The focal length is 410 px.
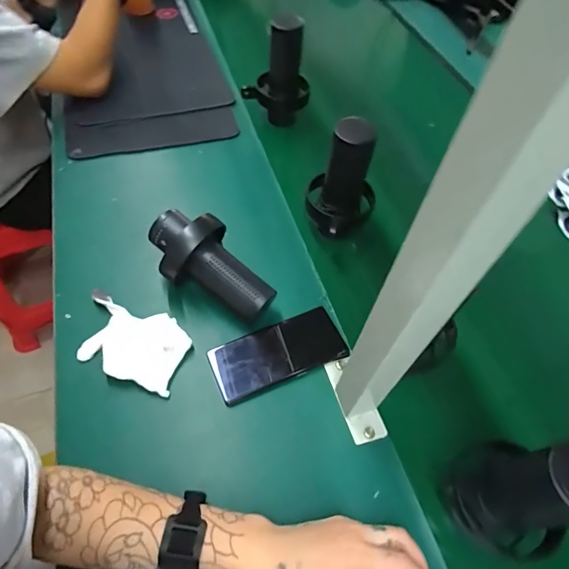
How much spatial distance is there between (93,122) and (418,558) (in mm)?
784

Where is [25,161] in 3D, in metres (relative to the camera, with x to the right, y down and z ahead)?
(-0.522, -0.248, 0.820)

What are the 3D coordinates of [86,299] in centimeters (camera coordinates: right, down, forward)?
(-25.7, 2.0, 53.0)

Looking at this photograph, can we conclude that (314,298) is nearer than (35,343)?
Yes

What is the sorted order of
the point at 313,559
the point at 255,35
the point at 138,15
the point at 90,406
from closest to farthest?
the point at 313,559, the point at 90,406, the point at 138,15, the point at 255,35

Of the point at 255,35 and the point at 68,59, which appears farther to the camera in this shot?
the point at 255,35

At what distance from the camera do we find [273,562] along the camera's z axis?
0.342 meters

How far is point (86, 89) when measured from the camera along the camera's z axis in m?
0.733

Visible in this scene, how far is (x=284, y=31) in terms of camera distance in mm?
646

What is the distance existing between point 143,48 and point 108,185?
1.287ft

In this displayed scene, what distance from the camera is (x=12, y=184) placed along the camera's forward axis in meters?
0.838

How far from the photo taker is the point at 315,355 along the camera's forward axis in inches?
19.56

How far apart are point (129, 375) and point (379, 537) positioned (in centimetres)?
30.5

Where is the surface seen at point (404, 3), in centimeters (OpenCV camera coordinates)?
(32.4, -75.5, 109.4)

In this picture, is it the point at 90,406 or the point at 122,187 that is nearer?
the point at 90,406

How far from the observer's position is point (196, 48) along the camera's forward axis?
88.3cm

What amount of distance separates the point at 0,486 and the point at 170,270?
0.277 meters

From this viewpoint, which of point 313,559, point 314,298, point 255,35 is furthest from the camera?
point 255,35

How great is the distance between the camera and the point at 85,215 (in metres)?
0.597

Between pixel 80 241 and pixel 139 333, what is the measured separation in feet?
0.597

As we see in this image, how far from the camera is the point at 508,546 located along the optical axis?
0.364 metres

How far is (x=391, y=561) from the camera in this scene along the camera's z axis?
33.8 centimetres

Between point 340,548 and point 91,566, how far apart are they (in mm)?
212
